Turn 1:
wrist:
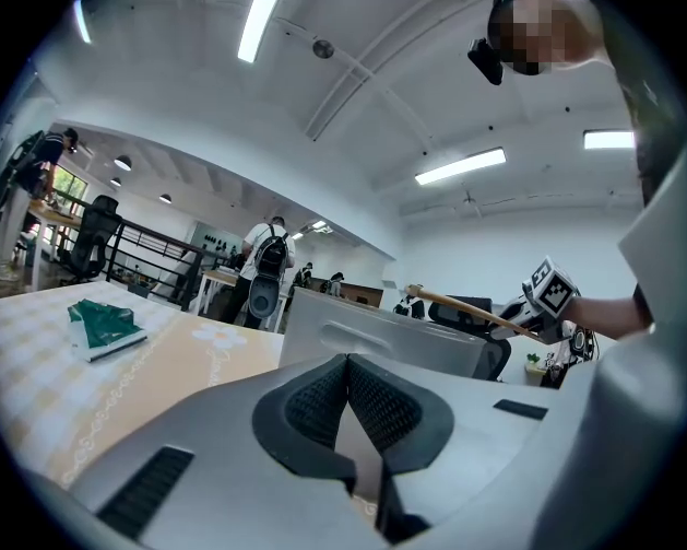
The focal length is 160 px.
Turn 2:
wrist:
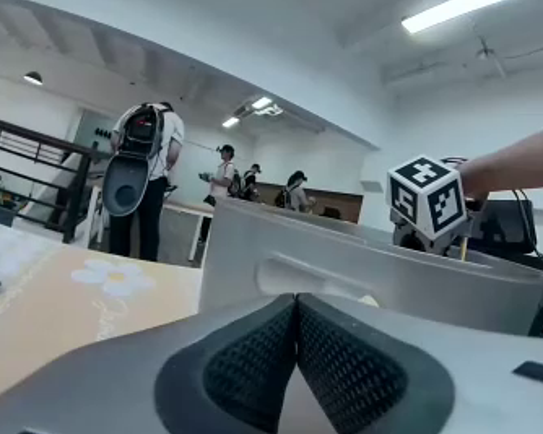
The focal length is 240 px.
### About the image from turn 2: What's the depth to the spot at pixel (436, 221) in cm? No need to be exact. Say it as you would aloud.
twenty-five centimetres

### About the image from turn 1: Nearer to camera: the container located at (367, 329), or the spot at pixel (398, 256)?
the container located at (367, 329)

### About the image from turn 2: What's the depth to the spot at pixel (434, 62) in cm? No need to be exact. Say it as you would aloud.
two hundred fifty-two centimetres

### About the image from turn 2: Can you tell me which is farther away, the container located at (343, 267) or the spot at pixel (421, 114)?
the spot at pixel (421, 114)

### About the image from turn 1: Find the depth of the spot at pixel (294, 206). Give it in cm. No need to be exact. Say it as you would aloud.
two hundred sixty-nine centimetres

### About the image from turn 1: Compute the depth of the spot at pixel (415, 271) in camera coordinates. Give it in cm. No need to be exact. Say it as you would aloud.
three hundred fifty-four centimetres

